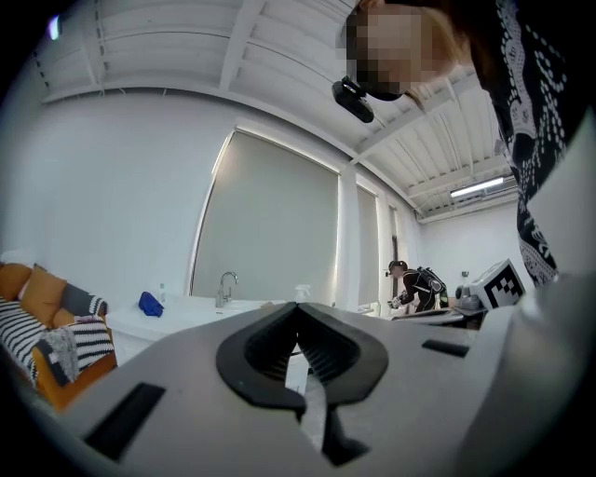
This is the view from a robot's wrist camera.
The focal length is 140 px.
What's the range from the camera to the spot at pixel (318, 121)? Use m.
1.53 m
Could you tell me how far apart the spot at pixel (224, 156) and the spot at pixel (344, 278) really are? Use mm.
1919 mm
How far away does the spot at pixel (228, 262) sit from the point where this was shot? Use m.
1.13 m
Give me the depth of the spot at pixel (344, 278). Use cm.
163 cm
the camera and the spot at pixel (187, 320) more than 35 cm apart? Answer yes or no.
yes
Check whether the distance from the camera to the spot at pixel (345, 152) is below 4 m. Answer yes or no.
yes
